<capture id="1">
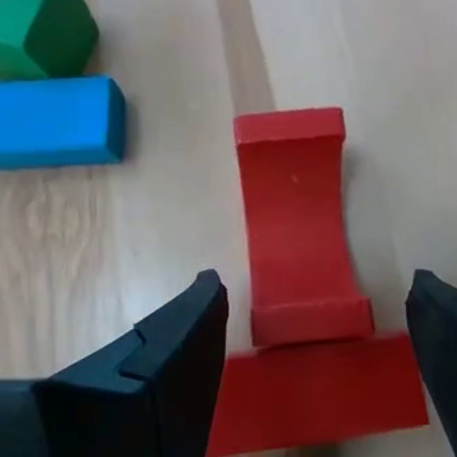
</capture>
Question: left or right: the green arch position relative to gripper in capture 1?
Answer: Left.

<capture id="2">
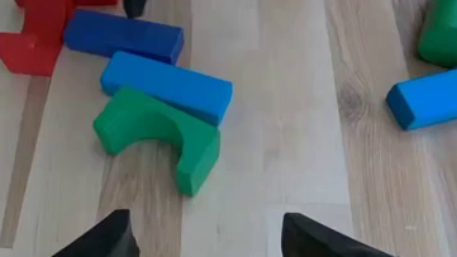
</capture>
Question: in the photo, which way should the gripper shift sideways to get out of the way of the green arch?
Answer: Right.

